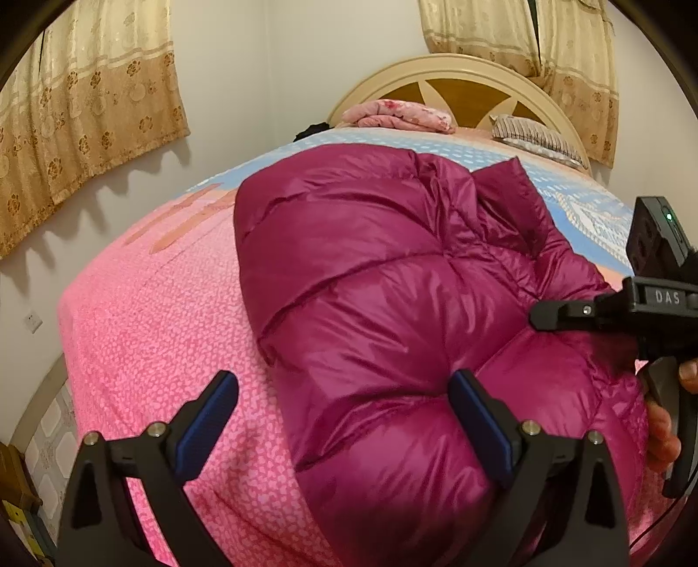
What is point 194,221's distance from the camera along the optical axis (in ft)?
1.238

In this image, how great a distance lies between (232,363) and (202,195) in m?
0.450

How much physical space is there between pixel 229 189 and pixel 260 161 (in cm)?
26.3

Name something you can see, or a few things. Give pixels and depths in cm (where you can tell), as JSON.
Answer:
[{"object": "pink bedspread", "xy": [153, 327], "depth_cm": 20.4}, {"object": "magenta puffer jacket", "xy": [393, 284]}, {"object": "cream headboard", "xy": [458, 87], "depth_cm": 119.6}, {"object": "striped pillow", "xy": [537, 135], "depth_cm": 99.1}]

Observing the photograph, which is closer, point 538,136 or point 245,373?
point 245,373

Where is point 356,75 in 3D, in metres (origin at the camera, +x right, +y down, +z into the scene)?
(0.112, -1.552, 1.401)

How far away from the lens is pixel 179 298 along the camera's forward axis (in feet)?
0.771

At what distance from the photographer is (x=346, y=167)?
152 mm

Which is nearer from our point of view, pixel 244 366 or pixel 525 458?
pixel 525 458

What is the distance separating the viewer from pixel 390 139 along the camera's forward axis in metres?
0.843

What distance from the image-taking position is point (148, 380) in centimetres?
16.2

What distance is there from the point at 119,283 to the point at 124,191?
1.160m

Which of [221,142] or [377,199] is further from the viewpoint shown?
[221,142]

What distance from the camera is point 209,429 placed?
79 mm

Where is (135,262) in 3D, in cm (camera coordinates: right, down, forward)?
(-29.2, -4.9, 29.7)

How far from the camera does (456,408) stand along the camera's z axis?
0.095 meters

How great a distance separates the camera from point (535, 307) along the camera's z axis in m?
0.124

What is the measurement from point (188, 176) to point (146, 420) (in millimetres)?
1598
